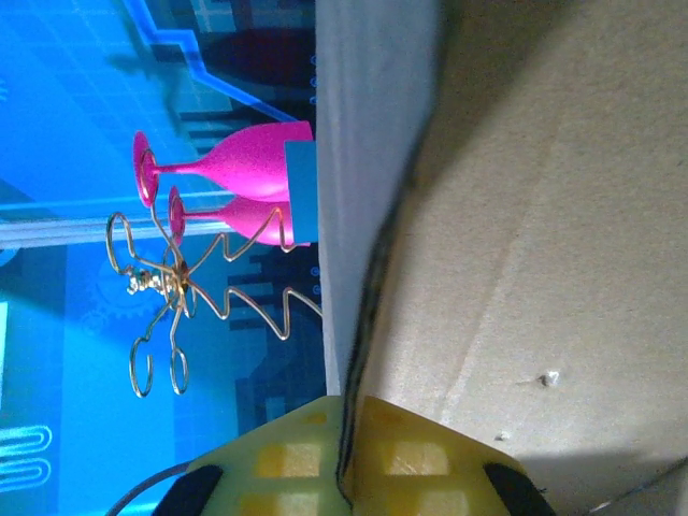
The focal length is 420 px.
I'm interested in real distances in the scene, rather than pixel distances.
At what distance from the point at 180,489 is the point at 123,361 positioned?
0.812 m

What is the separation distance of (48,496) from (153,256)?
43.6cm

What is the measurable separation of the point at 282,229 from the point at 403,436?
0.401m

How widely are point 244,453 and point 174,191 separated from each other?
19.66 inches

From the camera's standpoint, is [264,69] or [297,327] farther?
[297,327]

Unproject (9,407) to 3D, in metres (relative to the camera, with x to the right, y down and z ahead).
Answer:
(-0.582, 0.252, 0.720)

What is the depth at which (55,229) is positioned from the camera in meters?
0.771

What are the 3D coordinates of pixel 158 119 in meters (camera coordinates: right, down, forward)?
(-0.234, -0.179, 0.524)

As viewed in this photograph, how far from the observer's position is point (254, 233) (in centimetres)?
49.7

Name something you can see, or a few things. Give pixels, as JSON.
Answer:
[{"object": "thin gold wire rack", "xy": [183, 285]}]

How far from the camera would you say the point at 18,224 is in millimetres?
761

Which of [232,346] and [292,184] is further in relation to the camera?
[232,346]

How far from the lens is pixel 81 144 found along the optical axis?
0.560 meters

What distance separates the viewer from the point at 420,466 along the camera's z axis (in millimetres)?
67

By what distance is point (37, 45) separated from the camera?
39.6cm

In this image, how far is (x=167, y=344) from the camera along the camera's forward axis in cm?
77.5

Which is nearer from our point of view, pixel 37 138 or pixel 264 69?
pixel 264 69

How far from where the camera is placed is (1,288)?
76.3 centimetres
